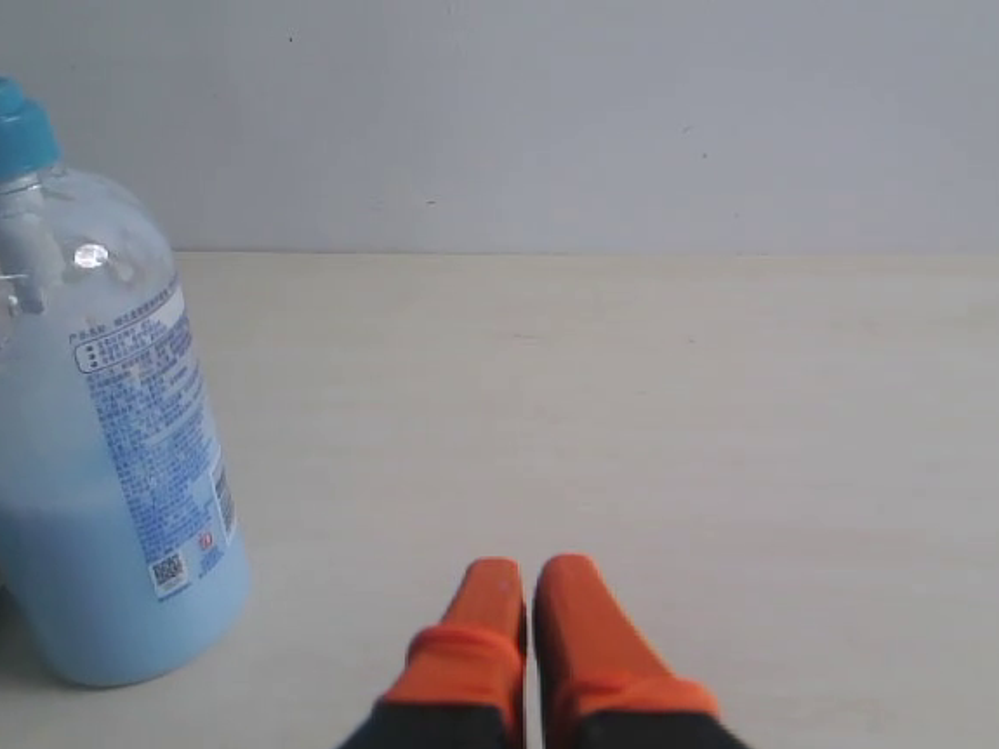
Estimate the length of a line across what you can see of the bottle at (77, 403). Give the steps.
Real span ≈ 22.0 cm
Endpoints: (4, 79), (141, 682)
Span in pixels = √((141 − 4)² + (682 − 79)²) = 618 px
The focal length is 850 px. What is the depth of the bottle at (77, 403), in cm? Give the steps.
Depth = focal length × real span ÷ span in pixels = 850 × 22.0 ÷ 618 = 30.3 cm
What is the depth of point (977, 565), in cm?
38.1
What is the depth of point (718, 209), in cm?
65.3
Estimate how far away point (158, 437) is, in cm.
29.6
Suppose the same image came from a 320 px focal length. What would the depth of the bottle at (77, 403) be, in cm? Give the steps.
Depth = focal length × real span ÷ span in pixels = 320 × 22.0 ÷ 618 = 11.4 cm
